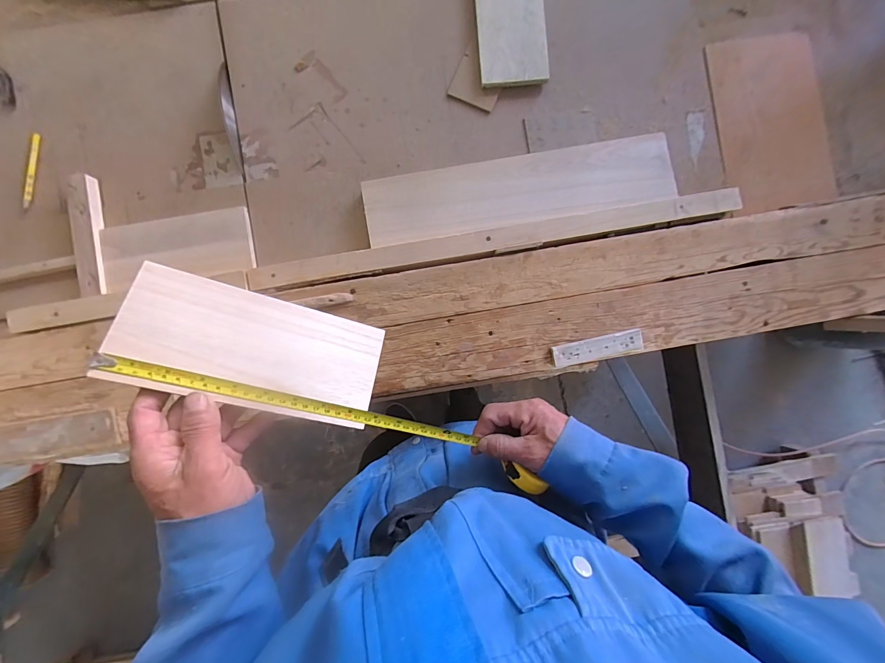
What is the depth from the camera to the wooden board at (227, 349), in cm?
33.6
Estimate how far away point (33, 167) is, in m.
0.557
